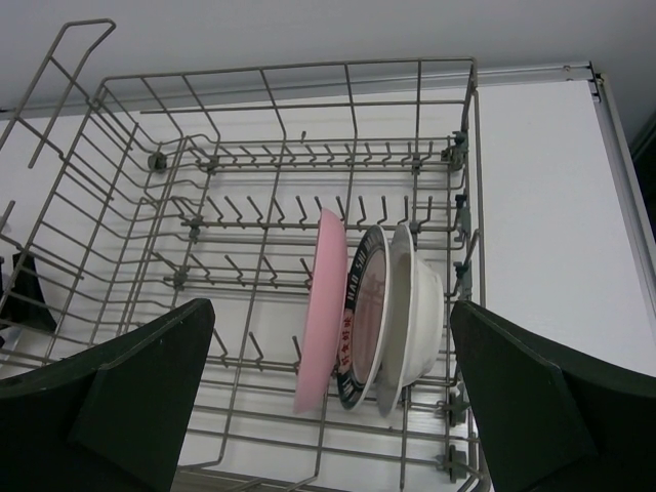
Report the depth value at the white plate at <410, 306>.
Approximately 30.4 cm

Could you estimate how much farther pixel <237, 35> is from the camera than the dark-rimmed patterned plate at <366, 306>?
Approximately 28.6 cm

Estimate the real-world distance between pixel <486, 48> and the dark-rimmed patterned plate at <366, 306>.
Approximately 52.0 cm

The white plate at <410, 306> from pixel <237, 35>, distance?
Approximately 58.3 cm

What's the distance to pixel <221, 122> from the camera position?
Approximately 67.5 cm

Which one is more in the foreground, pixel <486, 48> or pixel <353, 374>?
Pixel <353, 374>

